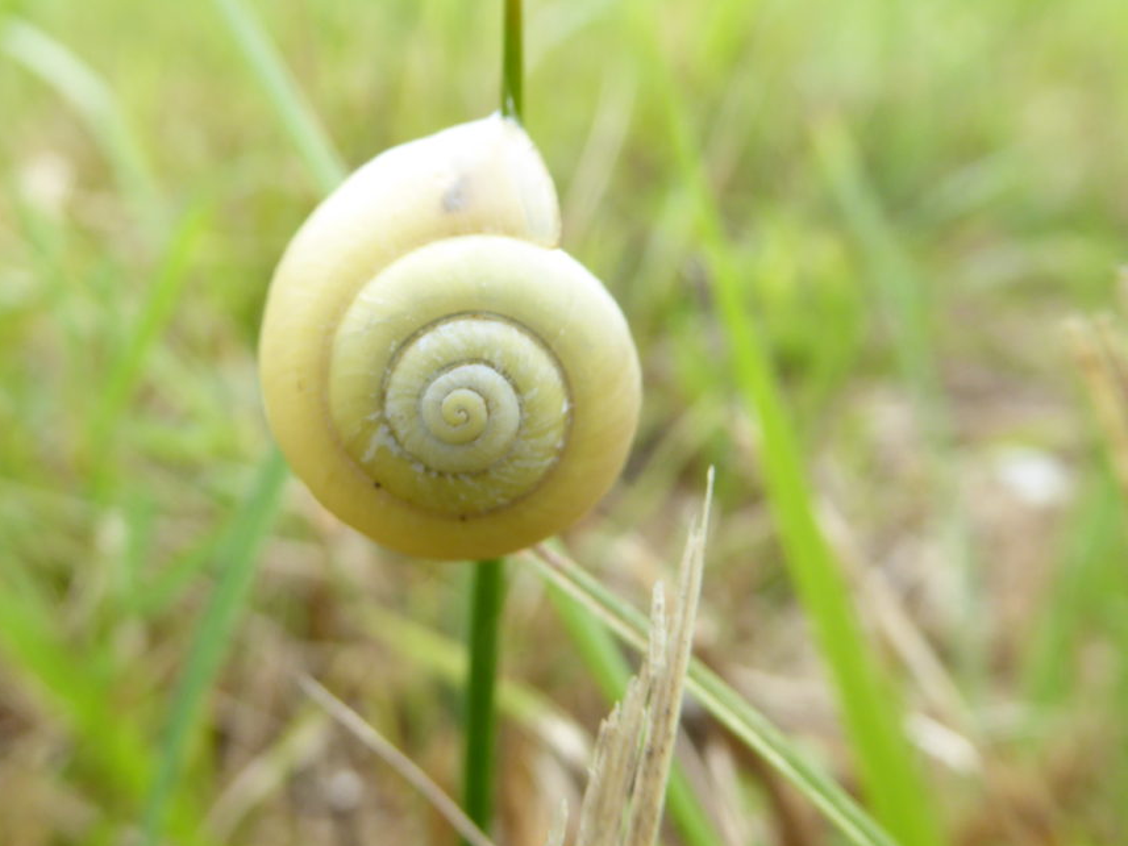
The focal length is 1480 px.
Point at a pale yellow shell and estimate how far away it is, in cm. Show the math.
Position in the image: (446, 353)
Endpoints: (410, 144), (483, 555)
Apparent size = sqrt((483 - 410)^2 + (555 - 144)^2) = 417 px
True size ≈ 2.2 cm
Distance from the camera = focal length * true size / apparent size = 1480 * 2.2 / 417 = 7.8 cm
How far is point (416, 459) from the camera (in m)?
0.076
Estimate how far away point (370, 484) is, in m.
0.077
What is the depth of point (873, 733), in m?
0.093
